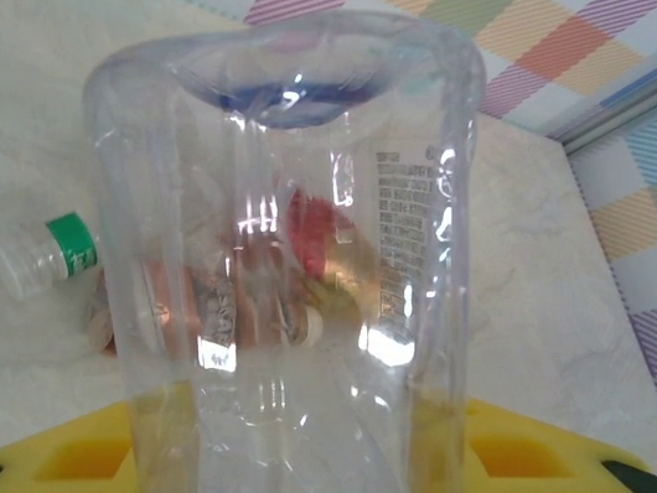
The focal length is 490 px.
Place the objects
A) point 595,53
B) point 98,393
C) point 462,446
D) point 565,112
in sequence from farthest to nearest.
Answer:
point 565,112, point 595,53, point 98,393, point 462,446

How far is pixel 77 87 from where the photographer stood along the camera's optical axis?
1.175 feet

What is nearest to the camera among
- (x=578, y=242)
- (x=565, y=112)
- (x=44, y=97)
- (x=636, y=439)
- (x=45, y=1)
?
(x=44, y=97)

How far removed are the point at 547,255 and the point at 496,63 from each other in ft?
0.858

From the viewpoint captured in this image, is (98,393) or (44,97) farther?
(44,97)

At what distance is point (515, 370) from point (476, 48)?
38.8 centimetres

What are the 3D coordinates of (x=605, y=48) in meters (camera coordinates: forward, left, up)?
(0.652, -0.365, 0.261)

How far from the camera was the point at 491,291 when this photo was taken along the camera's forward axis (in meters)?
0.560

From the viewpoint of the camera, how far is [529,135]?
2.546 feet

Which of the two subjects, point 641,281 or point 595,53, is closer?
point 595,53

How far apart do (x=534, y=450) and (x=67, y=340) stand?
29.2 centimetres

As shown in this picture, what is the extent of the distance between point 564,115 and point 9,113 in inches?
30.14

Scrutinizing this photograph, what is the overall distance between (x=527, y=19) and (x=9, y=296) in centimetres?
60.2

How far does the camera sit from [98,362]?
29.7 cm

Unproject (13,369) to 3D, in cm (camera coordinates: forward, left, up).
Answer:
(26.9, 18.2, -7.1)

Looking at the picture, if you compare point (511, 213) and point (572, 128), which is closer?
point (511, 213)

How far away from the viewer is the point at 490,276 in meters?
0.569

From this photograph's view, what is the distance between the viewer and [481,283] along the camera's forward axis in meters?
0.555

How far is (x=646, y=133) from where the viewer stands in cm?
76.8

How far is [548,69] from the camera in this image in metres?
0.674

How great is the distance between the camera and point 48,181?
32.0 cm

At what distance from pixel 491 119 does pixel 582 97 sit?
149 millimetres

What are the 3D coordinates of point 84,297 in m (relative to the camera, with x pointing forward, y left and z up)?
(0.306, 0.158, -0.033)
